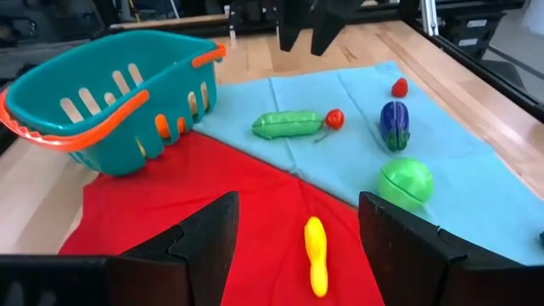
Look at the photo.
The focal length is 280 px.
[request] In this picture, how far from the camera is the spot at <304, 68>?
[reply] Approximately 49.4 centimetres
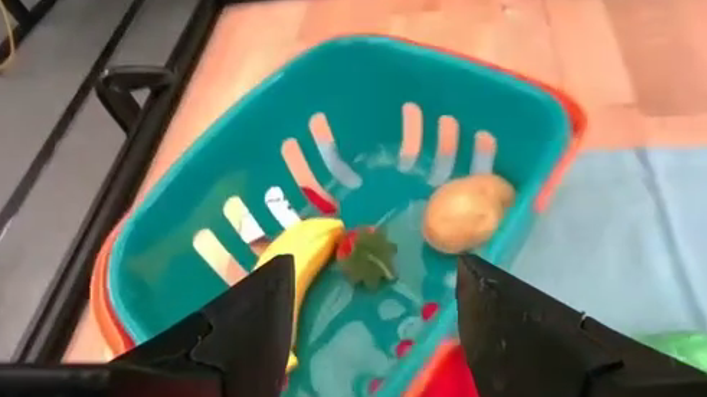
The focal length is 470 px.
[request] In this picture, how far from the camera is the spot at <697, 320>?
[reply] Approximately 24.6 centimetres
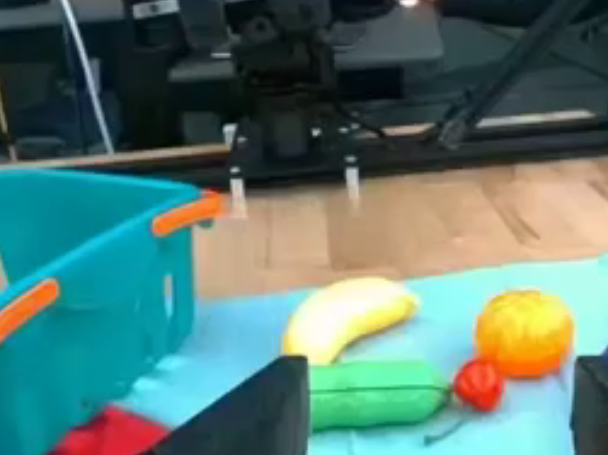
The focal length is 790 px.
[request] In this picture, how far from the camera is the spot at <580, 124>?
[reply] Approximately 77.8 centimetres
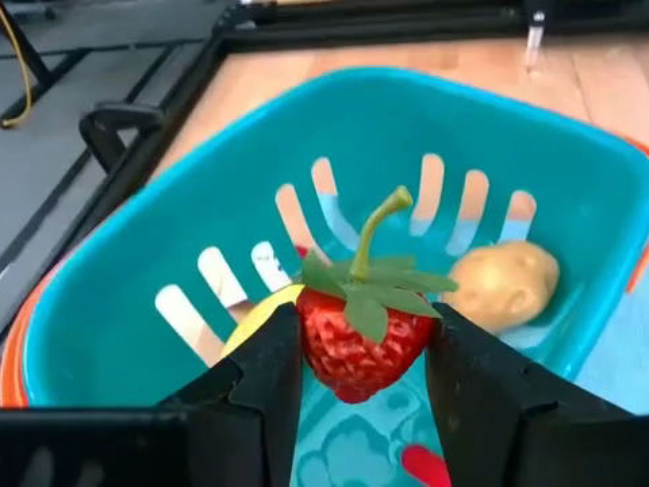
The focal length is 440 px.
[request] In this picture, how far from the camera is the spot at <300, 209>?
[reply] Approximately 24.1 centimetres
